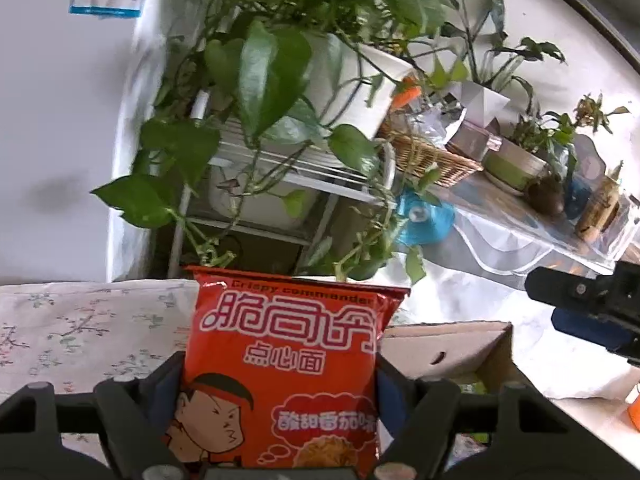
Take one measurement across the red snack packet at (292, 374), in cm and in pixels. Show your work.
Actual span ≈ 6.5 cm
Edge pixels: (183, 363), (375, 384)
Span in pixels = √((375 − 183)² + (384 − 363)²) = 193 px
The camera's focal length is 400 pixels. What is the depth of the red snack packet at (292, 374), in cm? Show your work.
Depth = focal length × actual span / span in pixels = 400 × 6.5 / 193 = 13.5 cm
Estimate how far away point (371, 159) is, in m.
0.362
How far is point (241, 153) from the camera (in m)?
0.391
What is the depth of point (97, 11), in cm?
24.5
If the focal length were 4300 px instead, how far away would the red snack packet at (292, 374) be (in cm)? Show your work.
Depth = focal length × actual span / span in pixels = 4300 × 6.5 / 193 = 144.8 cm
